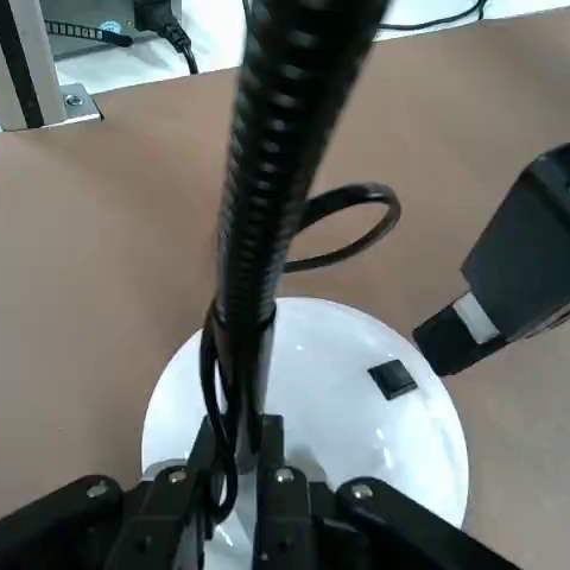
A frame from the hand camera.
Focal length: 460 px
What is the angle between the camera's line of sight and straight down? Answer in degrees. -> 37
